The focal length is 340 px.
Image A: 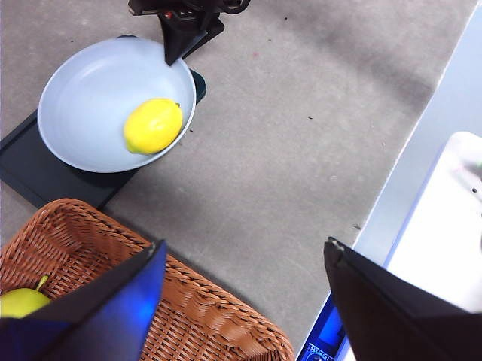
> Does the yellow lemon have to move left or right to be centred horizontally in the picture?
Right
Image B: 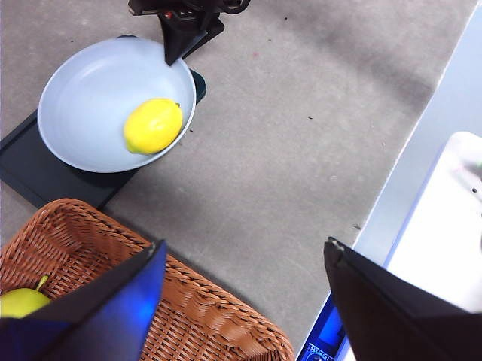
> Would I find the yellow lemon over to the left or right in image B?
Left
